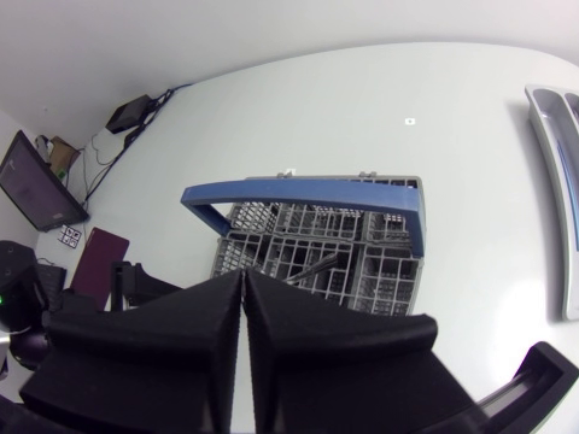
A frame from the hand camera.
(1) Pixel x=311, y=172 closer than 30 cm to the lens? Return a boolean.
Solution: false
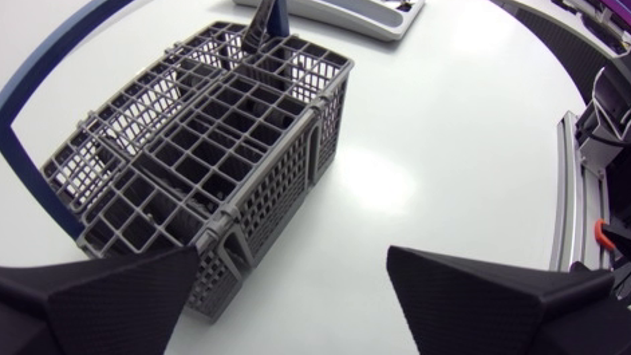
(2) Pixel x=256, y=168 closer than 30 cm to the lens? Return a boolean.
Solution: true
